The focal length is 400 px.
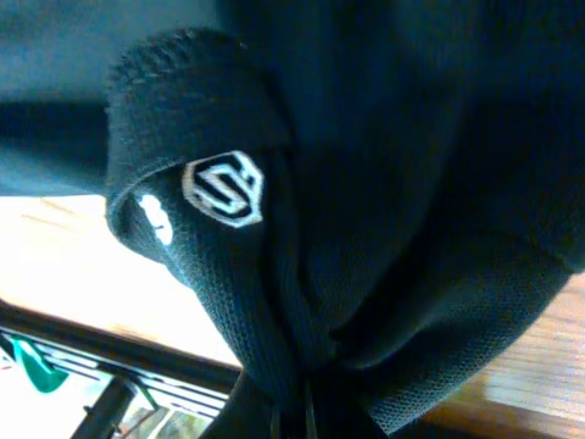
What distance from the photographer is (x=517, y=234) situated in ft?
0.383

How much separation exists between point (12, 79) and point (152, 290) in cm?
14.6

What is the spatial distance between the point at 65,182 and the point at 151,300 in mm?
110

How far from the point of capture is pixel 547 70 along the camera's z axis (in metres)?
0.107

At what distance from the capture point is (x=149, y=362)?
31.6 centimetres

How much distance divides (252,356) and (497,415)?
0.205m

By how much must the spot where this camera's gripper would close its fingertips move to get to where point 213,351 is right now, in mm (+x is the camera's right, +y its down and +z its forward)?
(-57, 63, 196)

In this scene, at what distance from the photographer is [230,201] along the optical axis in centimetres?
8.3

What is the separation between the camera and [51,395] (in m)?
0.409

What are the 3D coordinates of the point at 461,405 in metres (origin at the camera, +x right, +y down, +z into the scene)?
(0.097, 0.107, 0.227)

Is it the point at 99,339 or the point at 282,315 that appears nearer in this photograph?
the point at 282,315

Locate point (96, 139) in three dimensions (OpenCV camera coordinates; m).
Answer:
(-0.089, -0.036, 0.179)

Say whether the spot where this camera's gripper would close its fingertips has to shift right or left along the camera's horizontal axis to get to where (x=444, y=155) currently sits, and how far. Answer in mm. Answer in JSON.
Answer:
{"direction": "right", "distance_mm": 50}

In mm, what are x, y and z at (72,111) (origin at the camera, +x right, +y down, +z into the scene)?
(-99, -49, 176)

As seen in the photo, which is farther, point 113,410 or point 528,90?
point 113,410

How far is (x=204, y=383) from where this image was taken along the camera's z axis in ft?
0.973

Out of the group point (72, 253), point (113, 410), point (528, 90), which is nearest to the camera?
point (528, 90)

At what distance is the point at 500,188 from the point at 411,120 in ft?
0.113

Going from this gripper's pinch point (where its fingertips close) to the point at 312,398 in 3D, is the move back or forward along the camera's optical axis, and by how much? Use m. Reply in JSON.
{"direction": "back", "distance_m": 0.029}

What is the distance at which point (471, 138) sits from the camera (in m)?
0.124

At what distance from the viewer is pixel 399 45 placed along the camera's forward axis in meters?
0.116

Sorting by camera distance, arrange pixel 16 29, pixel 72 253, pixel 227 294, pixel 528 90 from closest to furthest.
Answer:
pixel 227 294, pixel 528 90, pixel 16 29, pixel 72 253

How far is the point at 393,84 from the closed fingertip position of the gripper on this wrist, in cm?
8.8

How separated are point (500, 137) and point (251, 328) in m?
0.094

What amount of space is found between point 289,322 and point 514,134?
0.089 m

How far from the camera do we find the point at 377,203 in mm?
136

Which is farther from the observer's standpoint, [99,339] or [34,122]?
[99,339]
